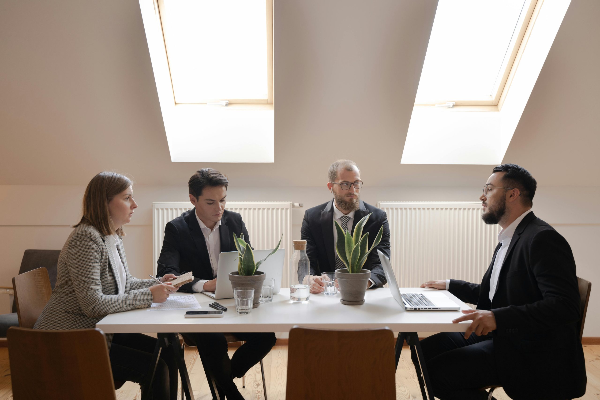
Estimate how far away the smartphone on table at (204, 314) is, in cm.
160.0
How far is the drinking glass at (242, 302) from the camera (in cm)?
163.1
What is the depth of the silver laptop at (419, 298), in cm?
175.9
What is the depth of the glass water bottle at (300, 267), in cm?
191.8
